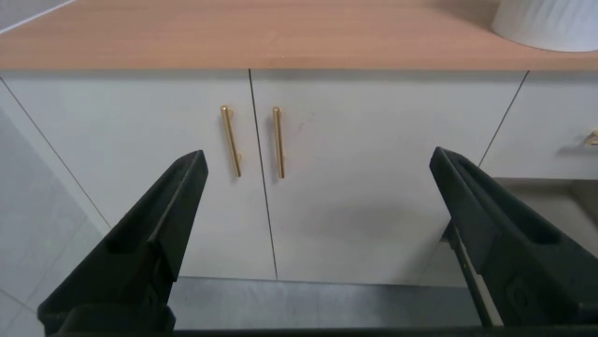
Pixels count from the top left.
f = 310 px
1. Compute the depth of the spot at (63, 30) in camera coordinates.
approximately 424 mm
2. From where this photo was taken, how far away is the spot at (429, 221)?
approximately 590 mm
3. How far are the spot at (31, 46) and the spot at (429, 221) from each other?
approximately 697 mm
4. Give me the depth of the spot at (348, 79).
approximately 394 mm
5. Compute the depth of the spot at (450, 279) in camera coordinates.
approximately 748 mm
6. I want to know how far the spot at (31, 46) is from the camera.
approximately 404 mm
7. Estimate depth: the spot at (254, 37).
approximately 395 mm
